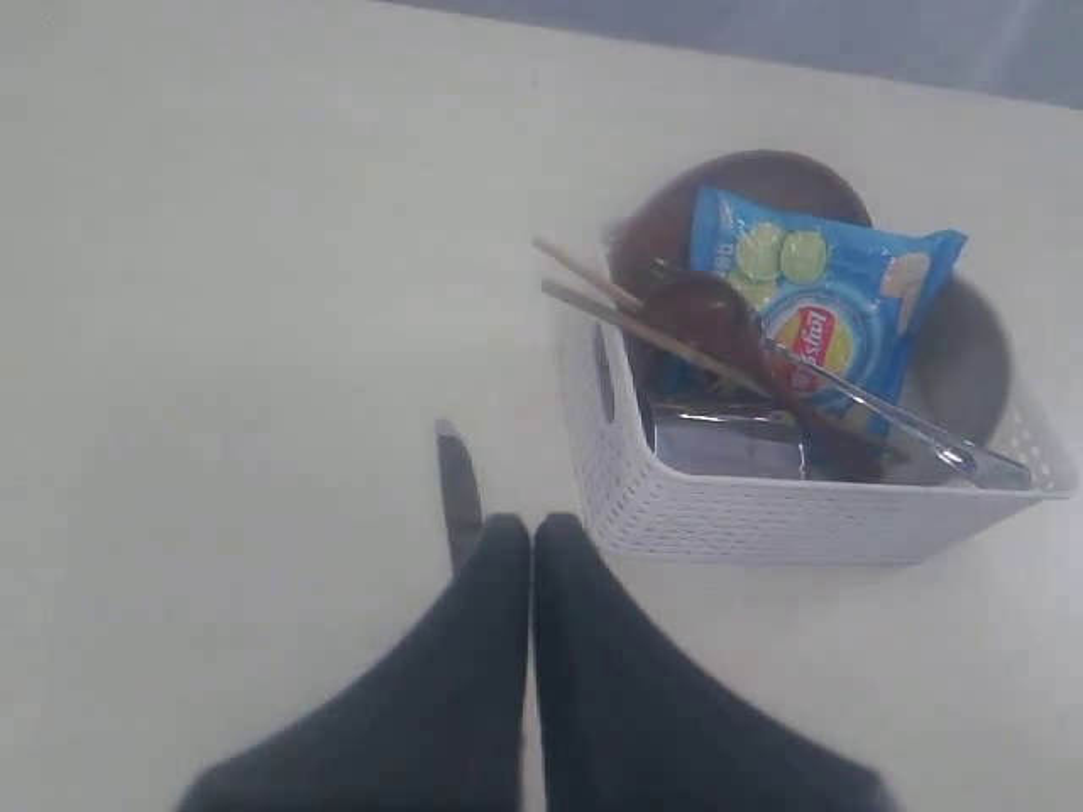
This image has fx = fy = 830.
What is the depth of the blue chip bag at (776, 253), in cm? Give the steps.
True size ≈ 12.5 cm
Edges: (695, 219), (925, 317)
Size in the image = √((925 − 695)² + (317 − 219)²) = 250 px
Distance from the camera = focal length × true size ÷ size in the image = 830 × 12.5 ÷ 250 = 41.5 cm
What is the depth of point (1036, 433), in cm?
38.2
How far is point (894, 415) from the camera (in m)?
0.396
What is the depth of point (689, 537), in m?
0.371
